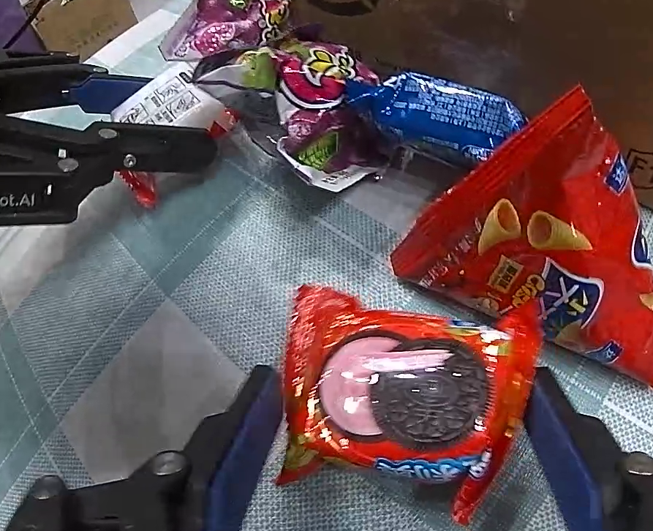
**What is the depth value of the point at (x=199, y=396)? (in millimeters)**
176 millimeters

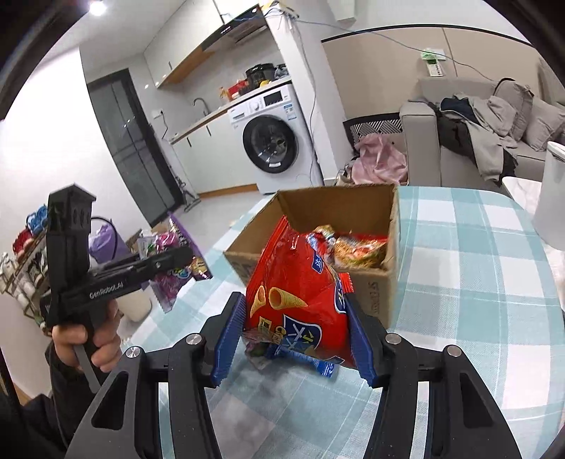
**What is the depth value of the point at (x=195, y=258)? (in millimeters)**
209 millimeters

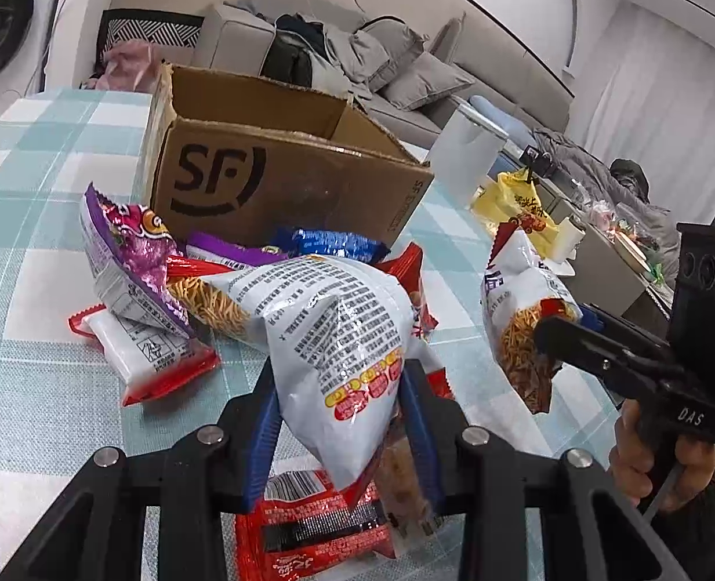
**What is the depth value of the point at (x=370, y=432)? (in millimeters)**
107 millimeters

